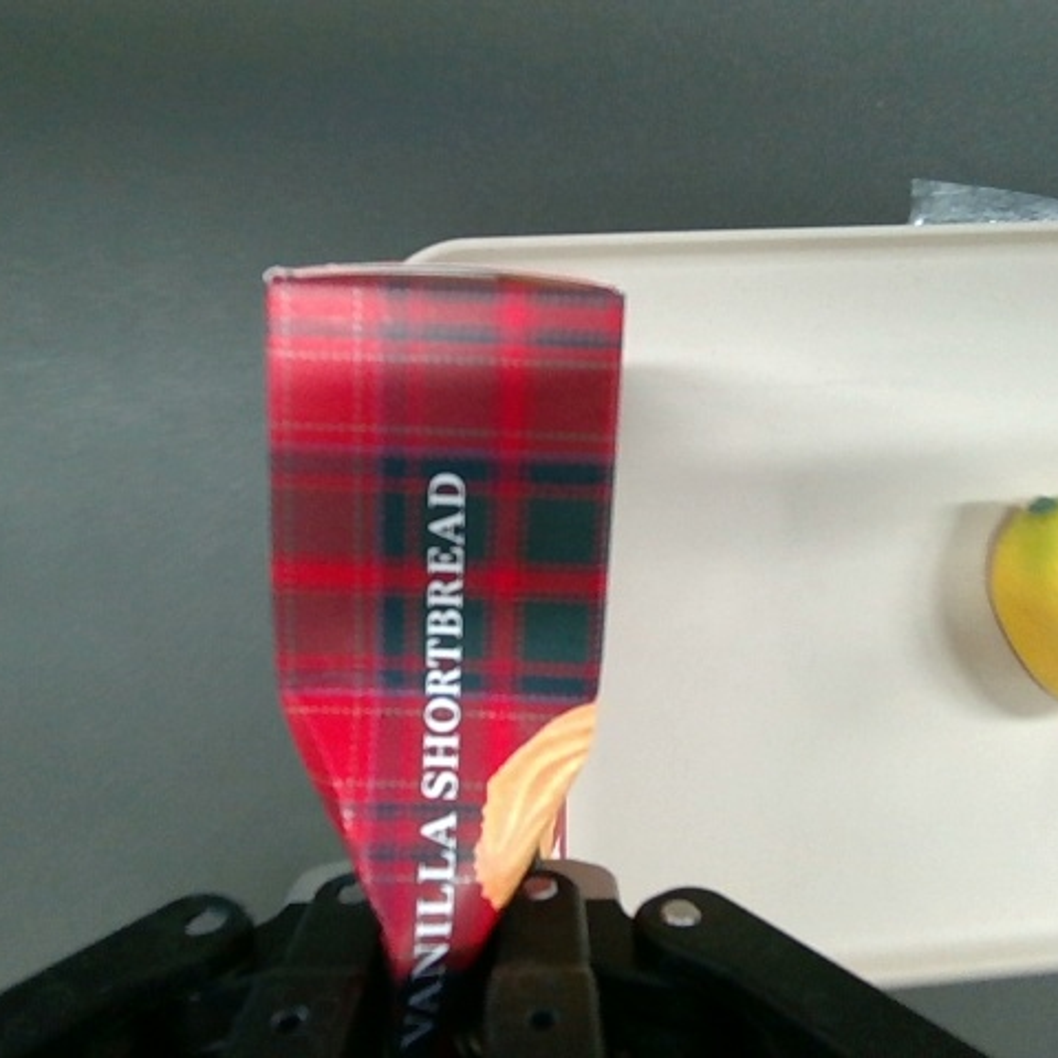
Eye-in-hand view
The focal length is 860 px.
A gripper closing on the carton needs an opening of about 3.9 cm.
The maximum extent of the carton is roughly 8.2 cm.
